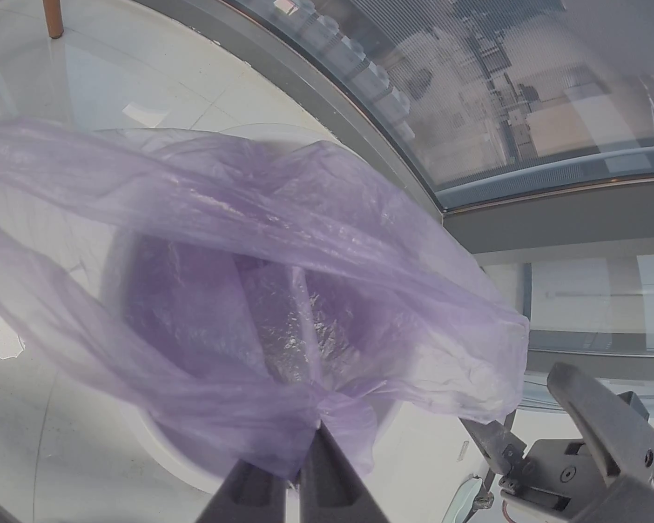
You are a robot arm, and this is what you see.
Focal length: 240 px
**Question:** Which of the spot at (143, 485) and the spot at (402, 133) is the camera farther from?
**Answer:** the spot at (402, 133)

